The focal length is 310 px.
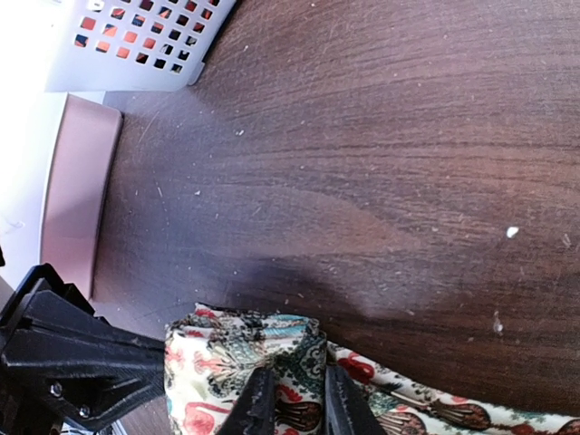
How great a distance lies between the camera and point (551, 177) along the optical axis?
6.1 centimetres

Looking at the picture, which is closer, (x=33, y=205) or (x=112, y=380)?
(x=112, y=380)

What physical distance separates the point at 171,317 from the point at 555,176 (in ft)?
0.697

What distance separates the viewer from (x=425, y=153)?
88 millimetres

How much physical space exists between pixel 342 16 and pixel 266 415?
151mm

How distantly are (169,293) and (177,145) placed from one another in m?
0.104

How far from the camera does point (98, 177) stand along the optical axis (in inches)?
13.25

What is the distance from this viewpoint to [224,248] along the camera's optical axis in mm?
153

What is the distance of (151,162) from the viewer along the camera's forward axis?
0.242 meters

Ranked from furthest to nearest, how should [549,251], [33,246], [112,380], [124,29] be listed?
[33,246], [124,29], [112,380], [549,251]

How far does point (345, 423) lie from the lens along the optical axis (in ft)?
0.200

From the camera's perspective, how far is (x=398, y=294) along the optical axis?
0.293ft

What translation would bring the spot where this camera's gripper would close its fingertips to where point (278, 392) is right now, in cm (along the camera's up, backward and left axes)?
(0.0, 0.7, 0.6)

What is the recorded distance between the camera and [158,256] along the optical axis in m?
0.210

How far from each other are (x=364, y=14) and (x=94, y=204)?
14.96 inches

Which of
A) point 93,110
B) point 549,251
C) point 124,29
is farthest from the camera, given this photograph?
point 93,110

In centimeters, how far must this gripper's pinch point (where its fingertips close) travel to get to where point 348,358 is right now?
1.8

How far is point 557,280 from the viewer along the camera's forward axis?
0.058m

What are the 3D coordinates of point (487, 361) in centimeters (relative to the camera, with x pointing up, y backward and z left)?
(-4.0, -6.7, -5.3)

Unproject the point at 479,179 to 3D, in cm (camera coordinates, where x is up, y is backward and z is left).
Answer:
(1.0, -7.6, -5.2)

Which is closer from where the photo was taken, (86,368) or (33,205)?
(86,368)

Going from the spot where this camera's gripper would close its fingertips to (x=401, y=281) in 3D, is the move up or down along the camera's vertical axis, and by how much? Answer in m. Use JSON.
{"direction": "up", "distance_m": 0.035}

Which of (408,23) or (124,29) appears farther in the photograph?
(124,29)

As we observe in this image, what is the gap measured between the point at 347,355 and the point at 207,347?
0.152 feet

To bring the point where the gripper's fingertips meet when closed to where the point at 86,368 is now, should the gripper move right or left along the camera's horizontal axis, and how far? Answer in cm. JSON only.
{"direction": "left", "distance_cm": 8.2}

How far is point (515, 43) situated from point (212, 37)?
0.597ft

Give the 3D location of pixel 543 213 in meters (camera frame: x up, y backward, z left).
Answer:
(0.001, -0.062, -0.065)
